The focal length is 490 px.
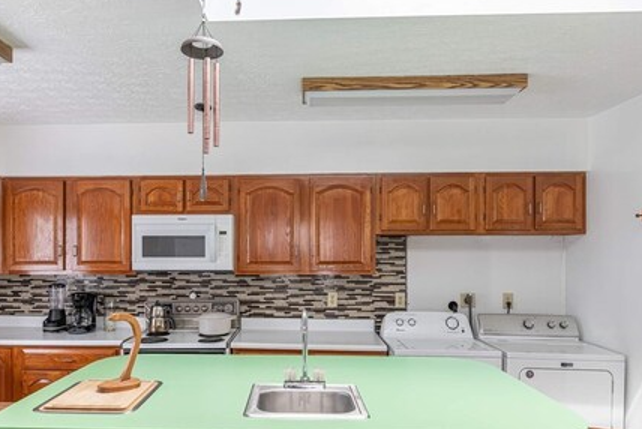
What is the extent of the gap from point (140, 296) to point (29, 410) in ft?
7.43

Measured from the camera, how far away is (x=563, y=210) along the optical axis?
11.6 feet

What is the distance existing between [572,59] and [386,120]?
49.6 inches

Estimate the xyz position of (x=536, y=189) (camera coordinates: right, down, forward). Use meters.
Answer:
(1.44, -0.16, 3.53)

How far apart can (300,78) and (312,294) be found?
167 cm

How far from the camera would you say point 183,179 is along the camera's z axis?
3.44m

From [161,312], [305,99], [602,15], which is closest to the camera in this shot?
[602,15]

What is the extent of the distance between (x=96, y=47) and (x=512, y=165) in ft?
8.91

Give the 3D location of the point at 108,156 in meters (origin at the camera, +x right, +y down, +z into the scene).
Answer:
(-1.54, -0.42, 3.46)

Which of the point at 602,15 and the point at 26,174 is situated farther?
the point at 26,174

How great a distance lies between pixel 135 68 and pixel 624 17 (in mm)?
2124

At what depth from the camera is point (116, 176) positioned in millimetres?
3431

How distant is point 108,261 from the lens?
11.0 ft

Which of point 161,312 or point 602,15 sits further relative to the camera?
point 161,312

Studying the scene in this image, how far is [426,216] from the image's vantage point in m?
3.48

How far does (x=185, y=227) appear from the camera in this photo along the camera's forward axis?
333 cm

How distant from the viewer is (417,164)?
11.6ft

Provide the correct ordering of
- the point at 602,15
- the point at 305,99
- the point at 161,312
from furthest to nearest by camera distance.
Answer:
the point at 161,312 → the point at 305,99 → the point at 602,15

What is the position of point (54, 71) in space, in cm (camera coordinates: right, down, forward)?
(-135, -73, 243)

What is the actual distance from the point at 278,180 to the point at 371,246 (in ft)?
2.60

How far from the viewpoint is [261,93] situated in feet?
9.51

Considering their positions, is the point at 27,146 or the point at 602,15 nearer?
the point at 602,15

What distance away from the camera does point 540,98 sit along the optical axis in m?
3.14
